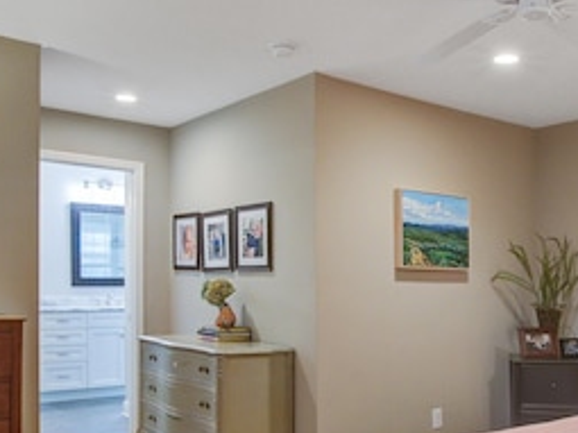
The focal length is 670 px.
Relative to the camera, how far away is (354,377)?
3831 mm

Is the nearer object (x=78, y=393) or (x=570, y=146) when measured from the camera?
(x=570, y=146)

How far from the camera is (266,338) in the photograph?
4143mm

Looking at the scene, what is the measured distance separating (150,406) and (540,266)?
117 inches

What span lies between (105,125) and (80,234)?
2439mm

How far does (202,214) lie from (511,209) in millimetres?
2240

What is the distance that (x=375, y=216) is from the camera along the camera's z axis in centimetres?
406

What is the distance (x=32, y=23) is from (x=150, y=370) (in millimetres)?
2208

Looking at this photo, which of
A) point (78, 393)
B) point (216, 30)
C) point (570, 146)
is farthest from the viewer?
point (78, 393)

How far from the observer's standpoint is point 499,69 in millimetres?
3742

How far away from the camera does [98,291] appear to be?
7.18m

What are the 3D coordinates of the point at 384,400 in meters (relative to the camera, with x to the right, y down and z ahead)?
(0.58, 1.12, 3.95)

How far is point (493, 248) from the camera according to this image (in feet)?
15.4

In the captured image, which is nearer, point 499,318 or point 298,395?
point 298,395

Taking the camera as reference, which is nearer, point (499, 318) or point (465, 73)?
point (465, 73)

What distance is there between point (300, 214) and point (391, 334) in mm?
933

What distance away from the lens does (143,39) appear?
3440mm

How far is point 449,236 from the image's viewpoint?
4.41 meters

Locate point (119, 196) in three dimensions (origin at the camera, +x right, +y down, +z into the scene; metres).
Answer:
(-1.82, -0.19, 7.46)

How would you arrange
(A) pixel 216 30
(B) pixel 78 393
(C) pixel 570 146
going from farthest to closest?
1. (B) pixel 78 393
2. (C) pixel 570 146
3. (A) pixel 216 30

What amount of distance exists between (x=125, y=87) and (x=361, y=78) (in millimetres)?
1431

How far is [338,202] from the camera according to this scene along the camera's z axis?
390 cm

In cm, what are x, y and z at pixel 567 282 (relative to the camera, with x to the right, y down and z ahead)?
(203, 48, 471)
